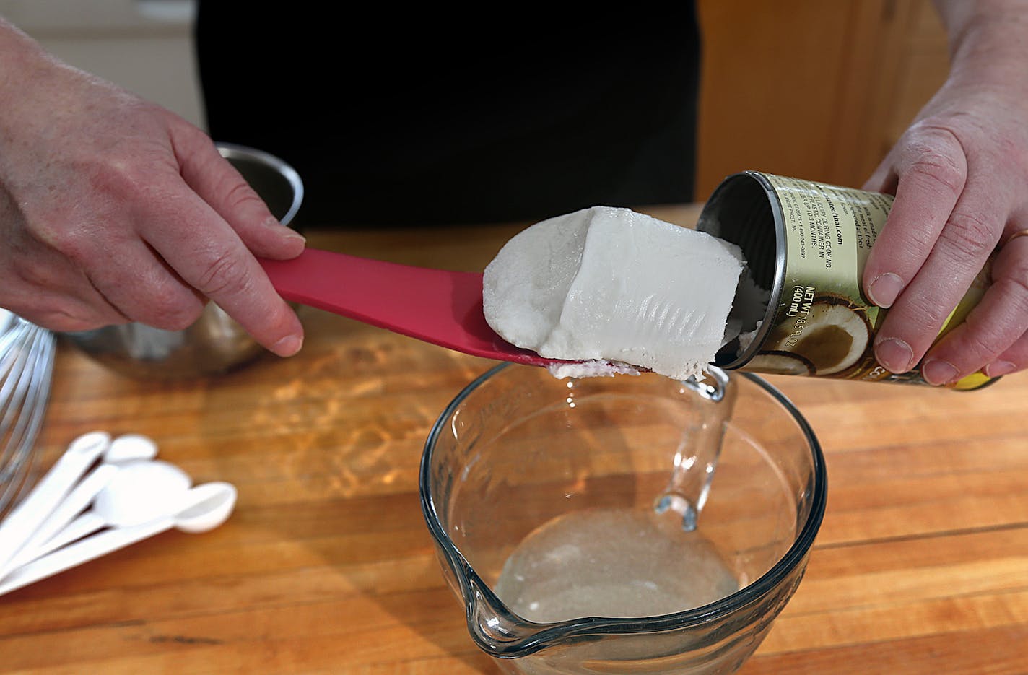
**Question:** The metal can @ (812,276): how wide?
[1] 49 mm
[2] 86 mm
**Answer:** 2

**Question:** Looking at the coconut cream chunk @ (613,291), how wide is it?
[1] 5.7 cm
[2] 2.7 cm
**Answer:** 1

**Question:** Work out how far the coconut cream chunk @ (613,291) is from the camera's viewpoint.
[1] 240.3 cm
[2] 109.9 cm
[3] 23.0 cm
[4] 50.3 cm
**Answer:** 4

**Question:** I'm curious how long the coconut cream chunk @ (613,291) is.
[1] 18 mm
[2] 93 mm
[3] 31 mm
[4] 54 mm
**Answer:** 2

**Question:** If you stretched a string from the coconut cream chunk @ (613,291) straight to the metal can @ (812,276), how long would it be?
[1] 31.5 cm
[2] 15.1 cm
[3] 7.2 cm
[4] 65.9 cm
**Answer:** 3

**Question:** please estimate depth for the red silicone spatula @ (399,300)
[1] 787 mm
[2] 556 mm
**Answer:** 2

